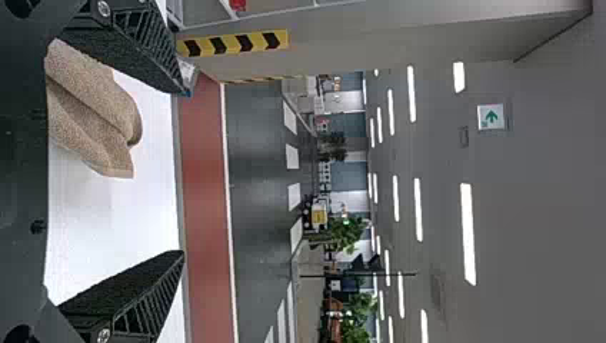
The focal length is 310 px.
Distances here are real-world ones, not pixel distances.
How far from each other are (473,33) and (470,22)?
18.6 centimetres

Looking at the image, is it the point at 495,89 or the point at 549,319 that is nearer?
the point at 549,319

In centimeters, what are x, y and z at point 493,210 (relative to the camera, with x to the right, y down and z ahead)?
(196.8, 43.0, 326.0)

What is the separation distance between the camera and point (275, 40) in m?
2.13

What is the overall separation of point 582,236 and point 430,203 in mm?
3449

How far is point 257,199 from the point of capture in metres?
4.27

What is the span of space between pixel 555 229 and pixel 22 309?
9.849 feet

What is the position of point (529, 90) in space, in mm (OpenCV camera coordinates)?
(1828, -655, 2534)

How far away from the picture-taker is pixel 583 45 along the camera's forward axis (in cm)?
197.9

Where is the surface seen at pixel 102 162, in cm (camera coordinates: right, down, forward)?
(-19.6, -0.8, 29.4)

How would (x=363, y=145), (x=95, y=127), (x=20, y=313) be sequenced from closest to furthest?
1. (x=20, y=313)
2. (x=95, y=127)
3. (x=363, y=145)

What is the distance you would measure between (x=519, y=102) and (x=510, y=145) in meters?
0.40

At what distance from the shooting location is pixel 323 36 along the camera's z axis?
2.09 meters

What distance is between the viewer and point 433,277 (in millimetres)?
5477

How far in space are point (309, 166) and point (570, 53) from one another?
9.41 metres

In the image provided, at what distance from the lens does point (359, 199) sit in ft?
45.93

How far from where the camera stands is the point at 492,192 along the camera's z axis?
128.41 inches

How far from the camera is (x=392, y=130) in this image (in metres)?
8.55

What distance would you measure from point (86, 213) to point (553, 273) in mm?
3045

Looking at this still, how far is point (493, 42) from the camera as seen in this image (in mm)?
2295

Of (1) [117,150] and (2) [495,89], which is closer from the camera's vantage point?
(1) [117,150]

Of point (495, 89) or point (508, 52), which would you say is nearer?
point (508, 52)

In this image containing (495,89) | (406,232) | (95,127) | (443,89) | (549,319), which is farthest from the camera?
(406,232)
